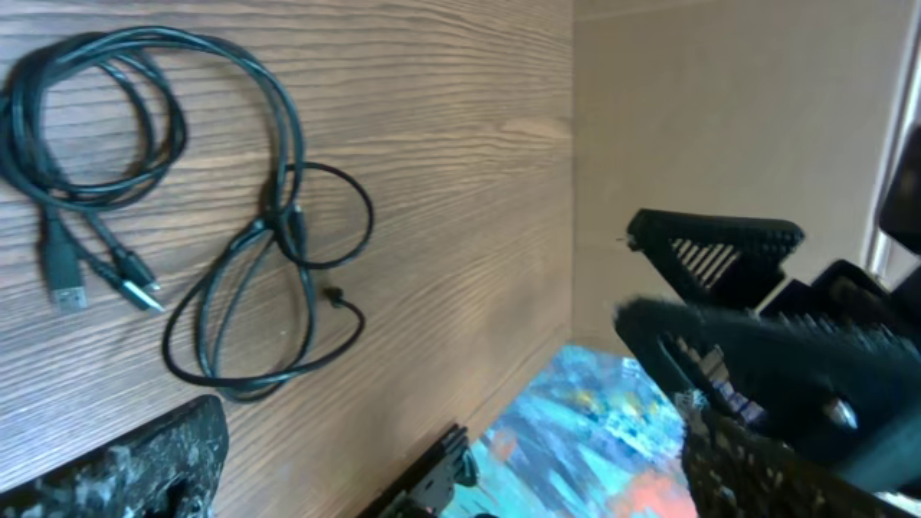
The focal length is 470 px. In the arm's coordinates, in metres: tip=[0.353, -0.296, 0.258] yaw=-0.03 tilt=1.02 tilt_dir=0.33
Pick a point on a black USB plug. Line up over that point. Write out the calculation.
Black USB plug: at (59, 253)
Going straight down, the gripper lands at: (30, 276)
Gap right in the picture ≈ 0.011 m
Gap up in the picture ≈ 0.011 m
Picture right, in the arm's axes = (cos(yaw), sin(yaw)) = (cos(-0.03), sin(-0.03)) = (1.000, -0.030)
Picture up, in the arm's axes = (-sin(yaw), cos(yaw)) = (0.030, 1.000)
Move = gap right × picture right + gap up × picture up = 0.011 × (1.000, -0.030) + 0.011 × (0.030, 1.000) = (0.011, 0.011) m
Goal = tip + move = (0.353, -0.296) + (0.011, 0.011) = (0.364, -0.285) m
Length of the move = √(0.011² + 0.011²) = 0.016 m
Already lined up (within 0.02 m)? 0.016 < 0.02, so yes
